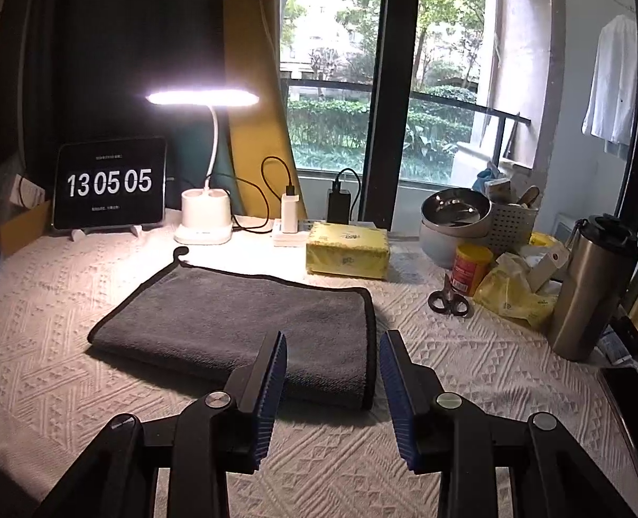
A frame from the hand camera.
Depth of the surface at [156, 73] from the viewer in millimeters? Digits only. 500
Estimate the extra distance from the camera to the surface at [575, 121] compared with the surface at [533, 386]. Answer in millimeters. Digits only. 1374
ok so the surface at [578, 363] and the surface at [394, 92], which one is further away from the camera in this shot surface at [394, 92]
Estimate how far from the lens the surface at [155, 207] is. Answer in millimeters. Digits only. 570
What's the camera depth reading for the surface at [175, 46] in millimeters? Digits only. 466
Give the 3D distance separating the surface at [156, 73] and the surface at [533, 386]. Answer in millimeters. Digits only. 771
